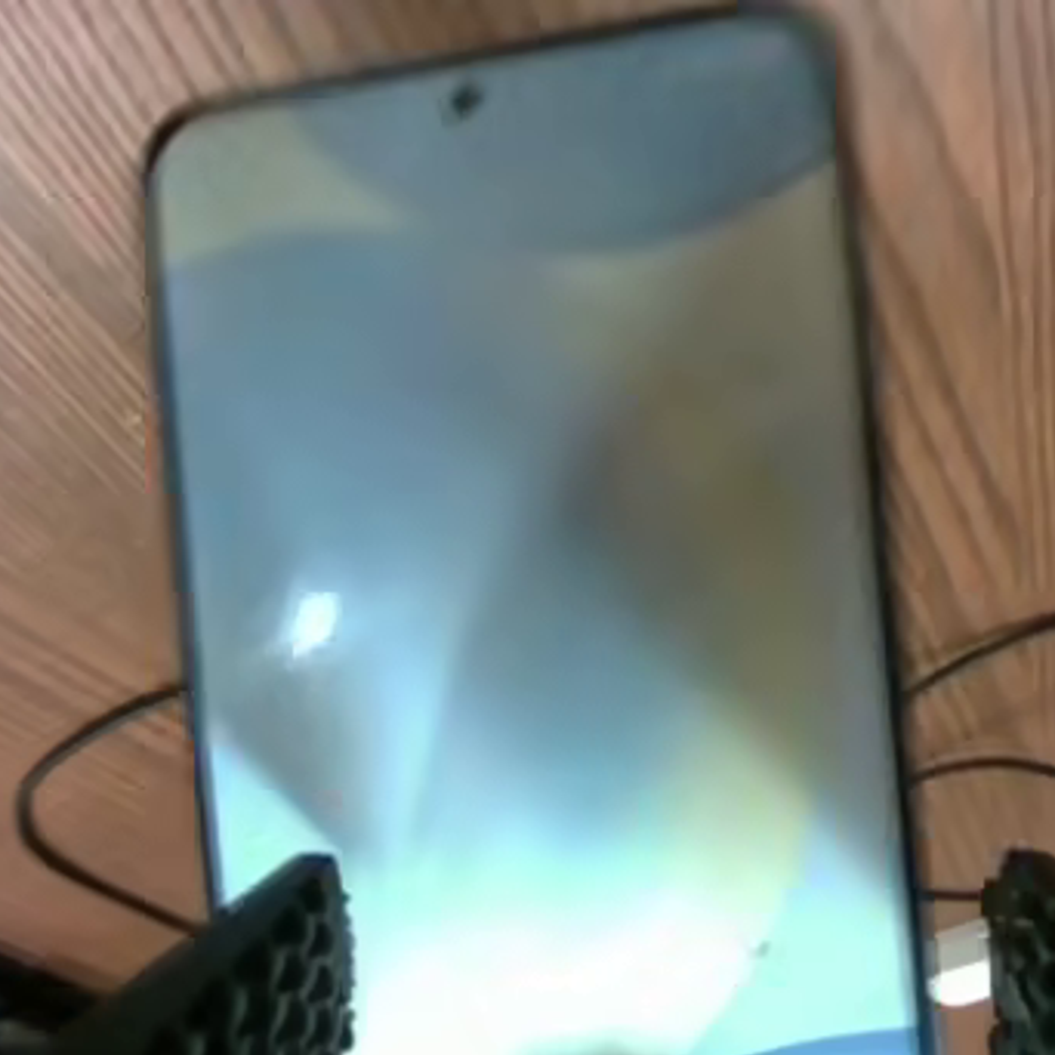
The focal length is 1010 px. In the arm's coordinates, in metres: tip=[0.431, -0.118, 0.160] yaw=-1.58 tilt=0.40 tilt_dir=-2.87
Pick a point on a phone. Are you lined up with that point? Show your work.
Phone: pixel (519, 380)
Where the gripper would land: (619, 794)
Gap right in the image ~ -0.007 m
Gap up in the image ~ 0.028 m
Image right, in the arm's axes = (cos(yaw), sin(yaw)) = (cos(-1.58), sin(-1.58)) = (-0.009, -1.000)
Image up, in the arm's axes = (-sin(yaw), cos(yaw)) = (1.000, -0.009)
Move = gap right * image right + gap up * image up = -0.007 * (-0.009, -1.000) + 0.028 * (1.000, -0.009) = (0.028, 0.007) m
Goal = tip + move = (0.431, -0.118) + (0.028, 0.007) = (0.459, -0.111) m
Length of the move = sqrt(0.028**2 + 0.007**2) = 0.029 m
Lined up (within 0.02 m)? 0.029 >= 0.02, so no
